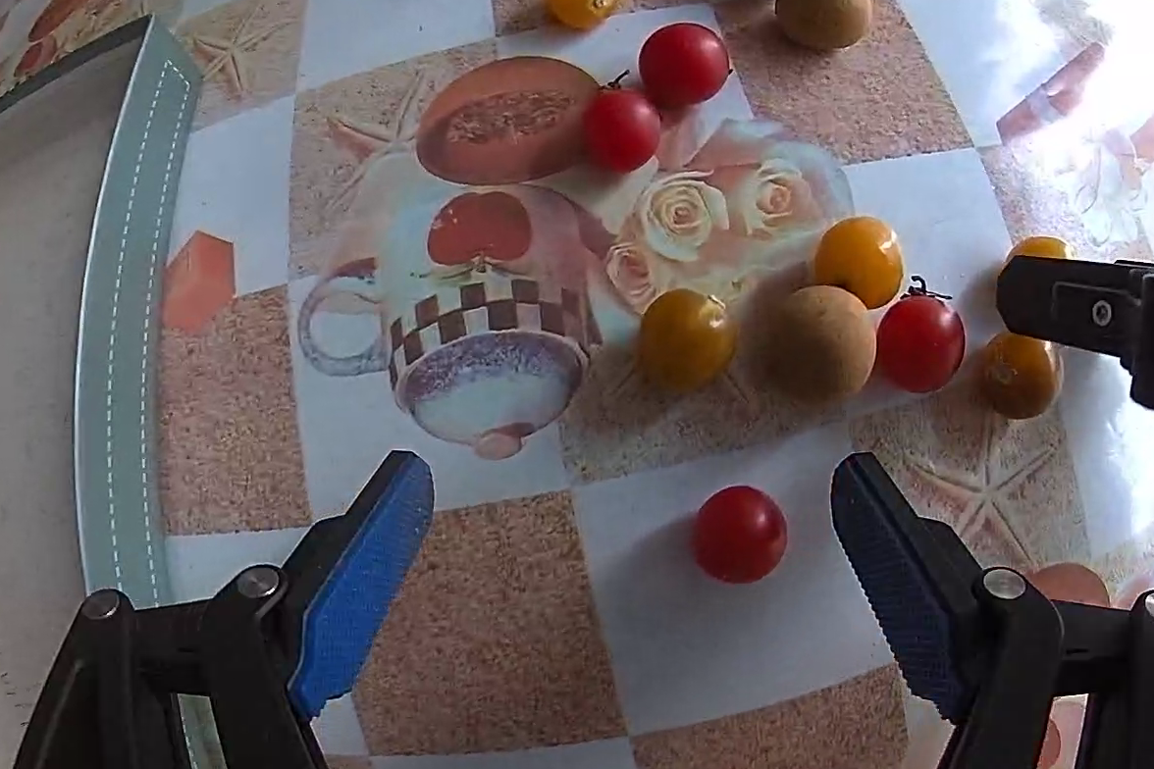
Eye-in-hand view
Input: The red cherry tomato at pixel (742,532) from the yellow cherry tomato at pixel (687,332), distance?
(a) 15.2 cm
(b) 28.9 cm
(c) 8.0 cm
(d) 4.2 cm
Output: d
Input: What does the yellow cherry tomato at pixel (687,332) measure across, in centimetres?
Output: 2.0 cm
